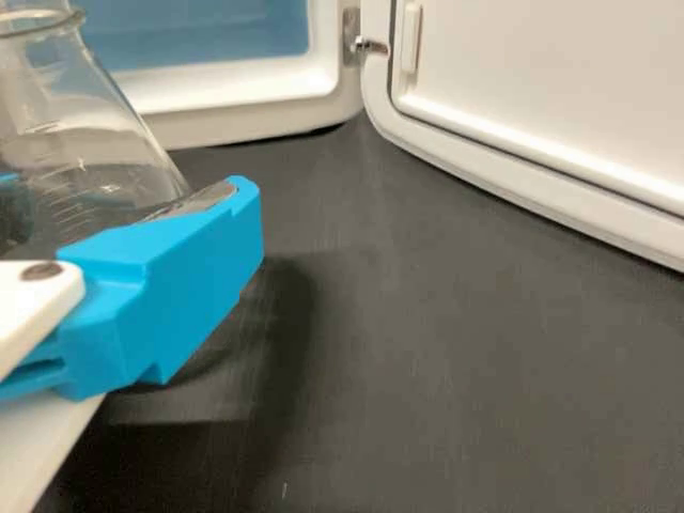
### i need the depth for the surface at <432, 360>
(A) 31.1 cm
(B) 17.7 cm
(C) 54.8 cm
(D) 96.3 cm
(B) 17.7 cm

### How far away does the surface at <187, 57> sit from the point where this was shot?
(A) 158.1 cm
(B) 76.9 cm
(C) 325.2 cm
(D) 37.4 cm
(D) 37.4 cm

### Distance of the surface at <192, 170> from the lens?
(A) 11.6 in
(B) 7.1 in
(A) 11.6 in

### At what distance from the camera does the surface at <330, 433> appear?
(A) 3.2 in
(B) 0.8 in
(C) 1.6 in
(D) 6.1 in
(D) 6.1 in

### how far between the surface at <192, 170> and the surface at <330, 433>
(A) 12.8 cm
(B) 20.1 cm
(B) 20.1 cm

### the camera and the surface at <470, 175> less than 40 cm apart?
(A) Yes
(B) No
(A) Yes

